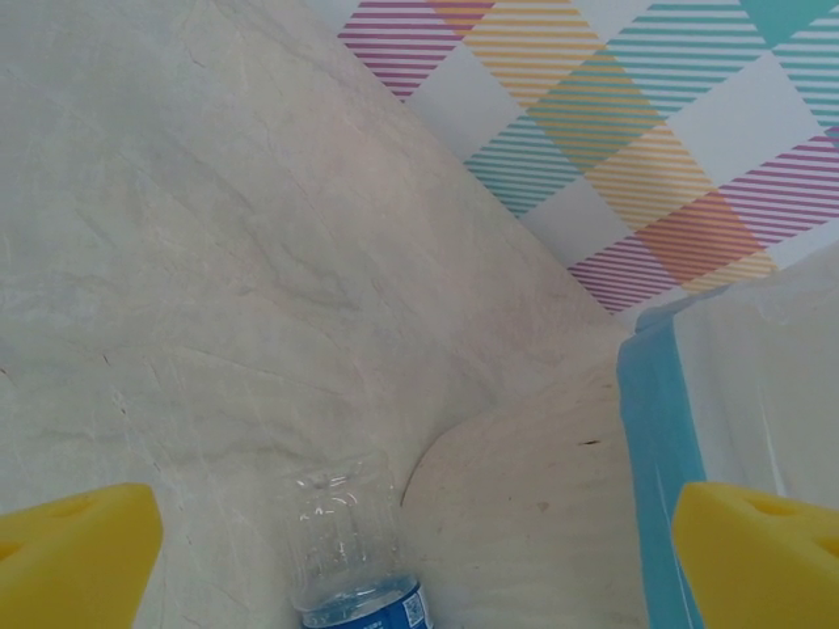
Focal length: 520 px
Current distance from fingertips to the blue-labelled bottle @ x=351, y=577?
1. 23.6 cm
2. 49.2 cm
1
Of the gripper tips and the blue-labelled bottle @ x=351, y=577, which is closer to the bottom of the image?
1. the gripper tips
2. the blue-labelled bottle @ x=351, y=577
2
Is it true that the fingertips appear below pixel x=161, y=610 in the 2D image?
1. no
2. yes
1
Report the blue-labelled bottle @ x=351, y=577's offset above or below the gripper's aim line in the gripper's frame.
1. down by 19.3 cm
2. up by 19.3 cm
1
